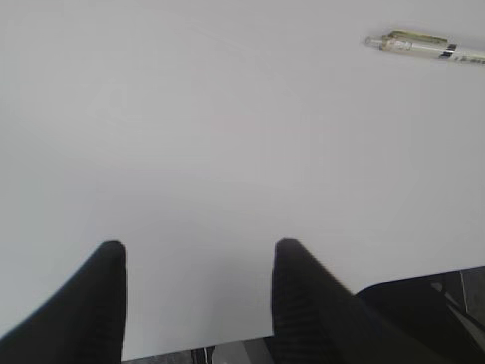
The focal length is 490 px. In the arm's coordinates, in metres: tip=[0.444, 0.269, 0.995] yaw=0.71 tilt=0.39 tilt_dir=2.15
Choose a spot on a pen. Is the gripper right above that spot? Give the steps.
Pen: at (420, 45)
Where the gripper would land: (179, 198)
Offset right in the picture ≈ 0.170 m
Offset up in the picture ≈ 0.111 m
Picture right, in the arm's axes = (cos(yaw), sin(yaw)) = (cos(0.71), sin(0.71)) = (0.758, 0.652)
Picture up, in the arm's axes = (-sin(yaw), cos(yaw)) = (-0.652, 0.758)
Move = offset right * picture right + offset up * picture up = 0.170 * (0.758, 0.652) + 0.111 * (-0.652, 0.758) = (0.056, 0.195) m
Target = tip + move = (0.444, 0.269) + (0.056, 0.195) = (0.500, 0.464) m
Distance to move = sqrt(0.056^2 + 0.195^2) = 0.203 m
Lined up (within 0.02 m)? 0.203 >= 0.02, so no
